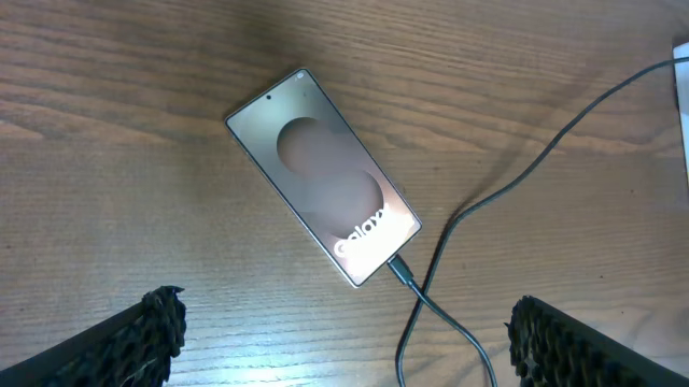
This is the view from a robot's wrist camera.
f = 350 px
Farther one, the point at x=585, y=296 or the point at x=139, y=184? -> When the point at x=585, y=296 and the point at x=139, y=184 are compared by camera distance, the farther is the point at x=585, y=296.
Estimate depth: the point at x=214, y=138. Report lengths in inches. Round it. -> The estimated depth of the point at x=214, y=138 from the camera is 10 inches.
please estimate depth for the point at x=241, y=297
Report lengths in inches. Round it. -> Along the camera's viewing axis, the point at x=241, y=297 is 10 inches out.
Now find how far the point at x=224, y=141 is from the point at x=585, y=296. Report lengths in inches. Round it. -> The segment joining the point at x=585, y=296 and the point at x=224, y=141 has a length of 15 inches.
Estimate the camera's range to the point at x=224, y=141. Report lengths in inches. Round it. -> The point at x=224, y=141 appears at a camera distance of 10 inches.
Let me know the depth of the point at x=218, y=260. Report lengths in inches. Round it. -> From the lens, the point at x=218, y=260 is about 10 inches away.
